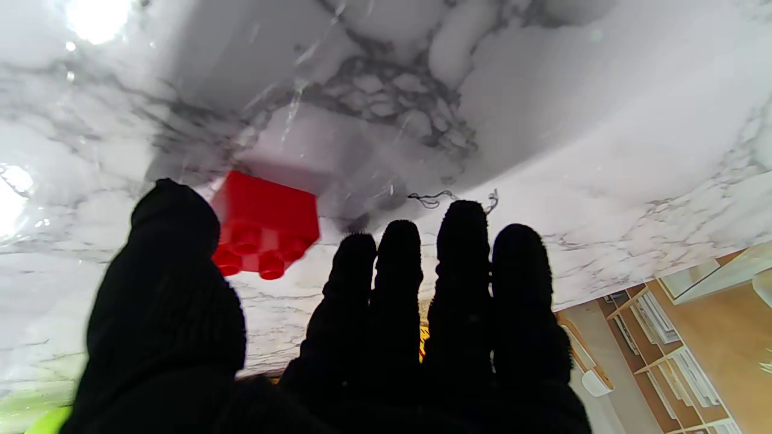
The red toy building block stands 2.5 centimeters high.
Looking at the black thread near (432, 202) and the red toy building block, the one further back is the black thread.
